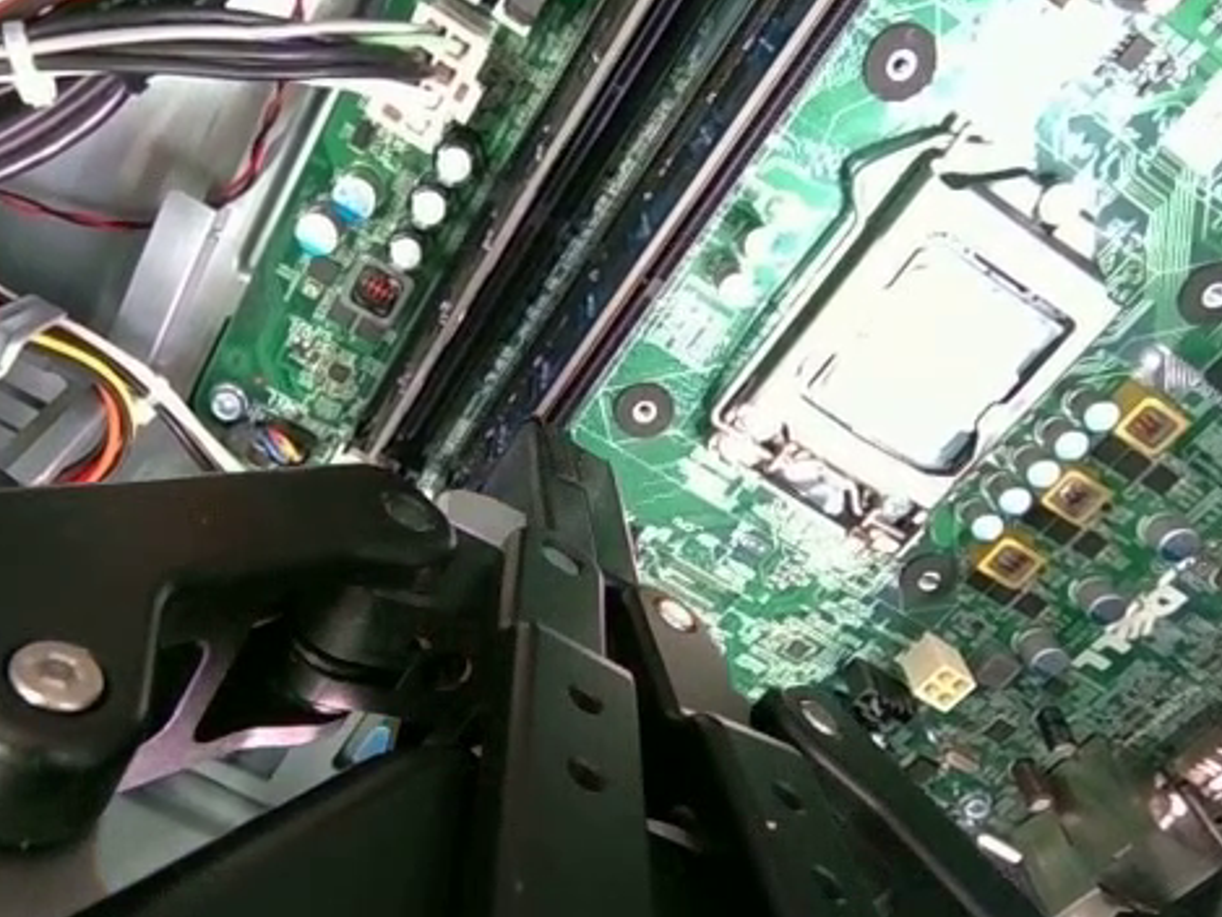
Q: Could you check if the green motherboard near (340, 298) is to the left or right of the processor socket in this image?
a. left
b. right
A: a
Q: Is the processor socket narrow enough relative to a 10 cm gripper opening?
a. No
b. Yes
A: b
